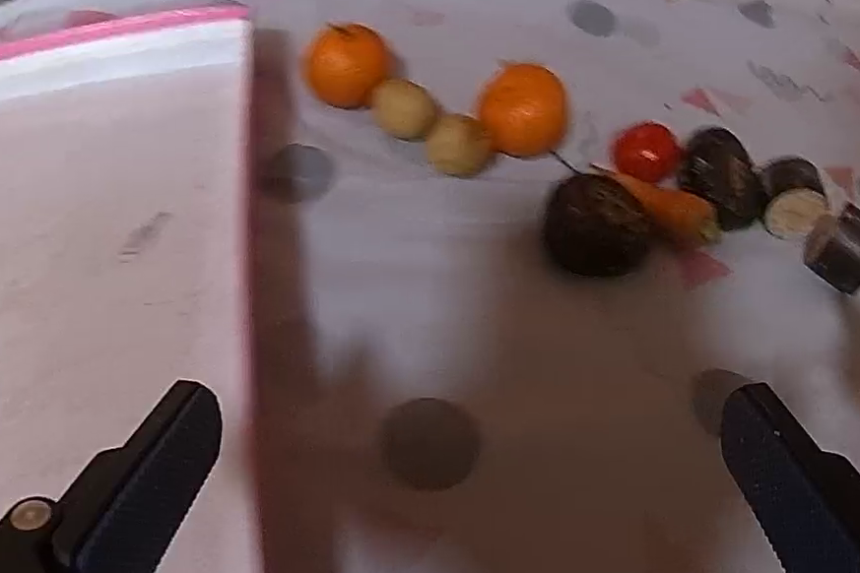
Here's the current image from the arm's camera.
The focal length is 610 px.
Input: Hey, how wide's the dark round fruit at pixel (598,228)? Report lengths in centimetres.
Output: roughly 4.2 cm
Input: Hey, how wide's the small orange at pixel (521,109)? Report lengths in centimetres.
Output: roughly 3.8 cm
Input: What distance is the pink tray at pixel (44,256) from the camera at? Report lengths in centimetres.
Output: roughly 19.1 cm
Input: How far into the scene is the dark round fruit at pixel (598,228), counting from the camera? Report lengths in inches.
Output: roughly 8.5 in
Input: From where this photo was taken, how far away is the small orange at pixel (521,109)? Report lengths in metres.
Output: roughly 0.247 m
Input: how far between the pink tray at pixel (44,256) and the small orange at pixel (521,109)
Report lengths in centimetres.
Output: roughly 20.2 cm
